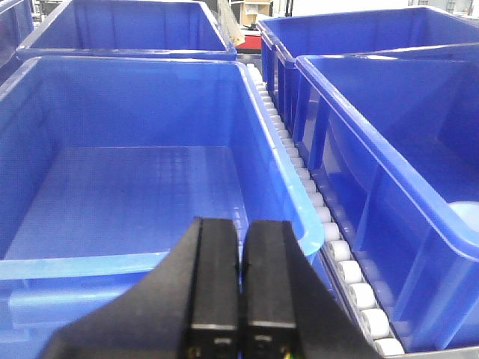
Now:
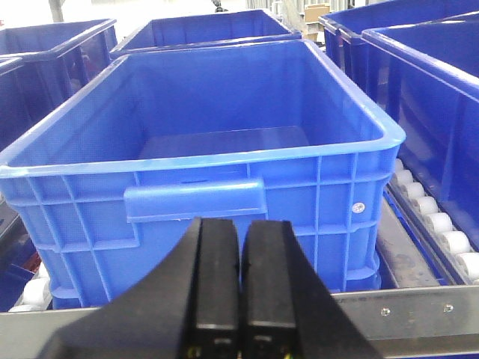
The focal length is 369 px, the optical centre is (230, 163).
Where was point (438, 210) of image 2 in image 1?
[351, 257]
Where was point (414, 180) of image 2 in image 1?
[331, 219]
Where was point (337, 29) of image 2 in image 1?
[273, 44]
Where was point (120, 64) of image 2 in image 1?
[26, 72]
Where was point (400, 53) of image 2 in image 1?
[330, 98]
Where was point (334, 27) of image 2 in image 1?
[270, 40]
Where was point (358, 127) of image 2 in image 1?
[281, 200]
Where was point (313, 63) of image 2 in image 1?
[245, 95]
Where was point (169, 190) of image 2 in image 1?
[65, 296]
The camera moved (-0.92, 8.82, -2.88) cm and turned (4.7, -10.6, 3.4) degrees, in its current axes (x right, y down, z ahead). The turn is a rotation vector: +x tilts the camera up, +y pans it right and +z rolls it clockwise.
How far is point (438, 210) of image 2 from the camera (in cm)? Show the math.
Same point in image 1: (351, 257)
Lens distortion: small
Without the rotation = (351, 257) rotated by (-4.7, 10.6, -3.4) degrees = (444, 289)
Disparity in y = 289 − 210 = 79 px
Pixels from centre = 289 − 163 = 126 px
Depth = (focal length × move down − pixels from centre × move ahead) / disparity = (369 × 8.82 − 126 × (-2.88)) / 79 = (3254.58 − (-362.88)) / 79 = 3617.46 / 79 = 45.8 cm
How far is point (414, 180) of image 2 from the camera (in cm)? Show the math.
Same point in image 1: (331, 219)
Lens distortion: small
Without the rotation = (331, 219) rotated by (-4.7, 10.6, -3.4) degrees = (416, 247)
Disparity in y = 247 − 180 = 67 px
Pixels from centre = 247 − 163 = 84 px
Depth = (focal length × move down − pixels from centre × move ahead) / disparity = (369 × 8.82 − 84 × (-2.88)) / 67 = (3254.58 − (-241.92)) / 67 = 3496.5 / 67 = 52.2 cm
